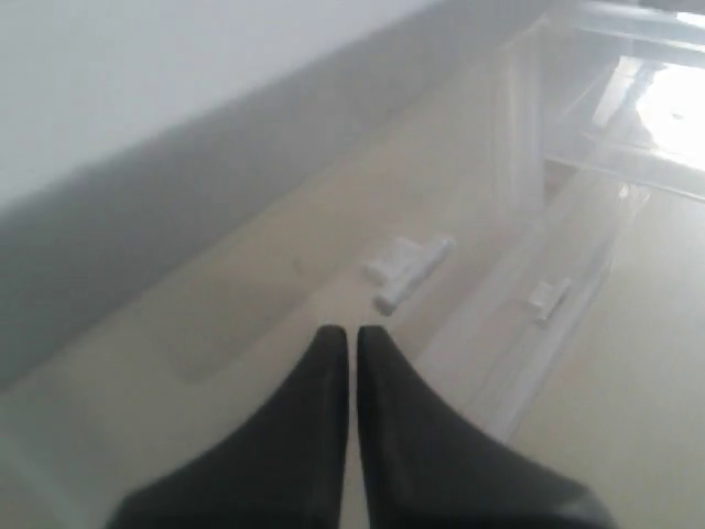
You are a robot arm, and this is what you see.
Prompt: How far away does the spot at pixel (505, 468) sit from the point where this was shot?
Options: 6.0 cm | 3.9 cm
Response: 6.0 cm

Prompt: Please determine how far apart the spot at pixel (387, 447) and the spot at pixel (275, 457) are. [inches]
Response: 0.5 in

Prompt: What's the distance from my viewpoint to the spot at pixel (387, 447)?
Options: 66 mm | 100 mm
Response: 66 mm

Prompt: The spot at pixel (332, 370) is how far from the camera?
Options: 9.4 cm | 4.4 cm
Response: 9.4 cm

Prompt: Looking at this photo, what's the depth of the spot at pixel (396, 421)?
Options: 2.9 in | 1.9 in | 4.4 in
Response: 2.9 in

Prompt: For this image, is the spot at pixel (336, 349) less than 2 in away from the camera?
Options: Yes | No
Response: No

